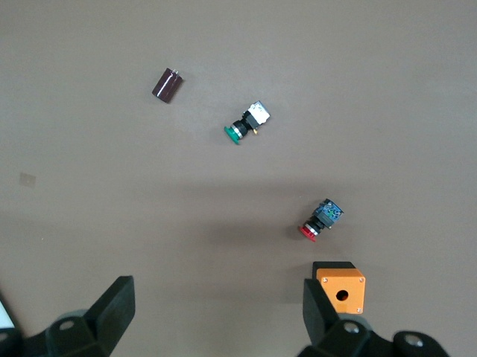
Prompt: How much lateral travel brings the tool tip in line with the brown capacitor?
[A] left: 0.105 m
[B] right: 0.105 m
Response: [A]

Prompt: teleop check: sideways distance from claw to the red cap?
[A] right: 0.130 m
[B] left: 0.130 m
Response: [A]

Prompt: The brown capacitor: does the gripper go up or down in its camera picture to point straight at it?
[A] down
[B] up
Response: [B]

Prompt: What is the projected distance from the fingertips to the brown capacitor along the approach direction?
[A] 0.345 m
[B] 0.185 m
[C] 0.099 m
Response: [A]

